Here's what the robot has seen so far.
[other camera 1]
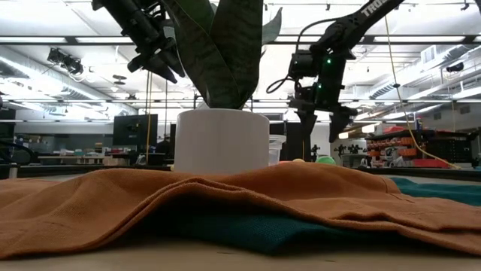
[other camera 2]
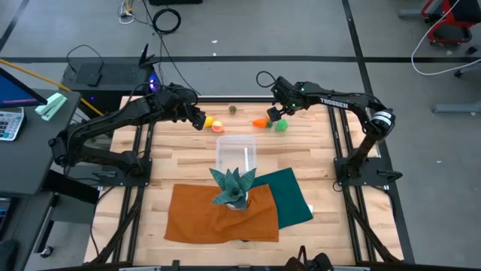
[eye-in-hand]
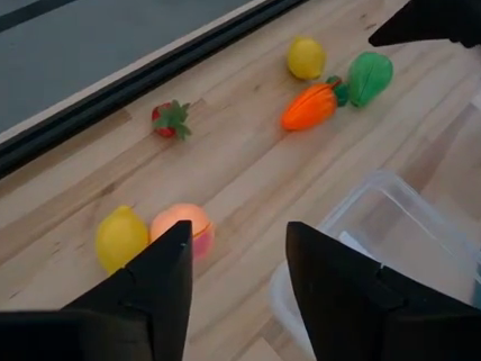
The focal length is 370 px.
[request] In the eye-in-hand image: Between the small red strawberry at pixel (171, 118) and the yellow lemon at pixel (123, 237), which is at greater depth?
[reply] small red strawberry
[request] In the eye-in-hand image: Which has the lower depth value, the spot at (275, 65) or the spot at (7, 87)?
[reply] spot at (275, 65)
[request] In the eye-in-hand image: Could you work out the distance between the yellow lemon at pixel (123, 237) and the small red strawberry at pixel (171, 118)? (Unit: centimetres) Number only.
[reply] 12.9
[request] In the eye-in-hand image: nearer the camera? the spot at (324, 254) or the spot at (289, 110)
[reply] spot at (324, 254)
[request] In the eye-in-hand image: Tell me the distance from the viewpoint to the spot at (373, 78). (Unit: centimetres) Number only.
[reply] 42.9
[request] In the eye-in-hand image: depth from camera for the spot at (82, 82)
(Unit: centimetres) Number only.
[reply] 128.3
